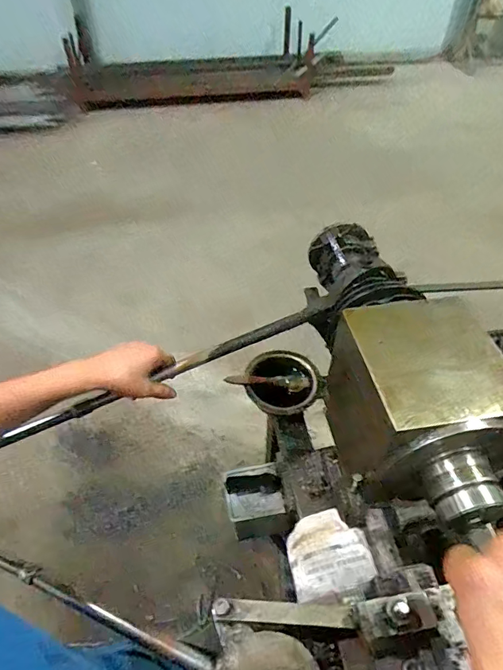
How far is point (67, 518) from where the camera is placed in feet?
4.437

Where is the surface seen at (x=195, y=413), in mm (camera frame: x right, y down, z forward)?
(-212, 298, 1609)

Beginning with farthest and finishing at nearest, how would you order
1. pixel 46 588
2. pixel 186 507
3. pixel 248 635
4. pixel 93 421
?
pixel 93 421 → pixel 186 507 → pixel 46 588 → pixel 248 635

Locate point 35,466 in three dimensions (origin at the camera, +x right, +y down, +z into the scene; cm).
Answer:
(-73.6, 45.0, 145.2)

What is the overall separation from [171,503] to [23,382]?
3.448 feet

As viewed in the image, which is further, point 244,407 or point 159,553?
point 244,407

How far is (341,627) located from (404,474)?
0.214 meters

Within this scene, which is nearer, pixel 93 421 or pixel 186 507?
pixel 186 507

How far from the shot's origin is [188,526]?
1.346 metres

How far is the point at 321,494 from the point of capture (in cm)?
66.8

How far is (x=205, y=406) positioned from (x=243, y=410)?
0.480ft

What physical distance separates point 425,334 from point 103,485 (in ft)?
4.197

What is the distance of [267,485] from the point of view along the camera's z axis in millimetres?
723

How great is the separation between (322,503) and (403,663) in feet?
0.961

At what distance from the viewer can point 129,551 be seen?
1292 mm

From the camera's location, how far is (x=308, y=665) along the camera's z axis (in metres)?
0.382

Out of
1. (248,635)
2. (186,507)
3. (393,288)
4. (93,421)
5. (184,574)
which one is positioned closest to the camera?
(248,635)

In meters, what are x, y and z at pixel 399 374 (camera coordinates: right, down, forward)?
(0.158, 0.043, 0.455)

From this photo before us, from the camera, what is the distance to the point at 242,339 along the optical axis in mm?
609

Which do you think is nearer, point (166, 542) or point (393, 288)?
point (393, 288)

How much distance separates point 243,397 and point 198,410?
0.588ft

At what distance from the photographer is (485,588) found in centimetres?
28.7

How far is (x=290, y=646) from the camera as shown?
1.284ft
